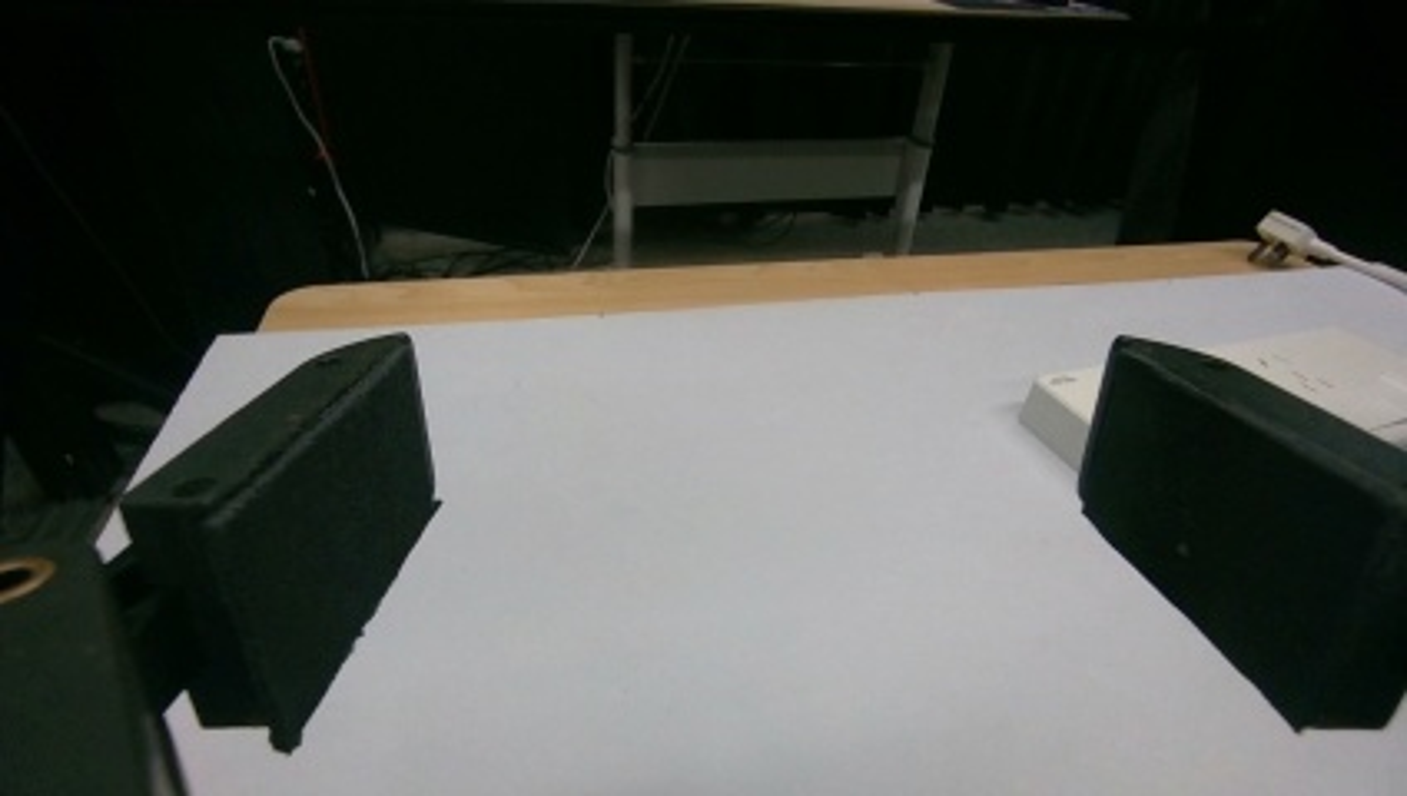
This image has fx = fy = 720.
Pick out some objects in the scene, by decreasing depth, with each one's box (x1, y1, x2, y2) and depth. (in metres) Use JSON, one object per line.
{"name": "white power plug", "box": [1251, 212, 1407, 292], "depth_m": 0.580}
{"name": "white power strip", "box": [1019, 328, 1407, 471], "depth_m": 0.360}

